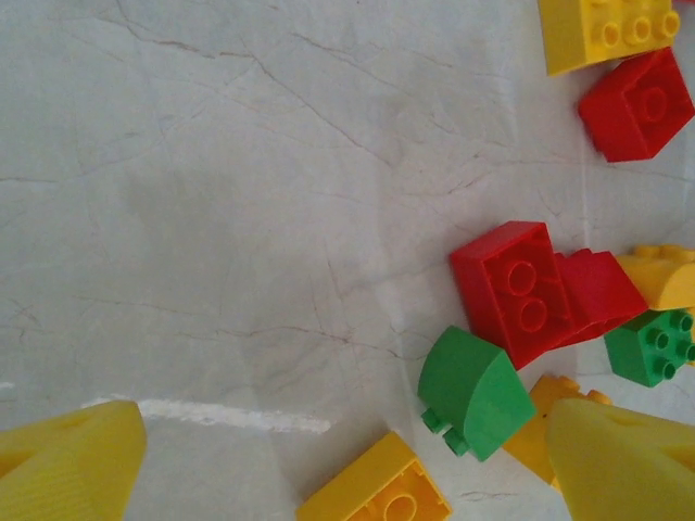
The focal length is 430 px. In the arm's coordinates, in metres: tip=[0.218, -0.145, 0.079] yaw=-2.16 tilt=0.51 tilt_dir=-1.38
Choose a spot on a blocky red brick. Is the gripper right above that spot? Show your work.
Blocky red brick: pixel (521, 288)
Going straight down, the gripper lands at: (277, 345)
Gap right in the picture ≈ 0.088 m
Gap up in the picture ≈ 0.018 m
Picture right, in the arm's axes = (cos(yaw), sin(yaw)) = (cos(-2.16), sin(-2.16)) = (-0.556, -0.831)
Picture up, in the arm's axes = (-sin(yaw), cos(yaw)) = (0.831, -0.556)
Move = gap right · picture right + gap up · picture up = 0.088 · (-0.556, -0.831) + 0.018 · (0.831, -0.556) = (-0.034, -0.083) m
New position = tip + move = (0.218, -0.145) + (-0.034, -0.083) = (0.184, -0.228) m
Distance to move = √((-0.034)² + (-0.083)²) = 0.090 m
Lined up (within 0.02 m)? 0.090 ≥ 0.02, so no
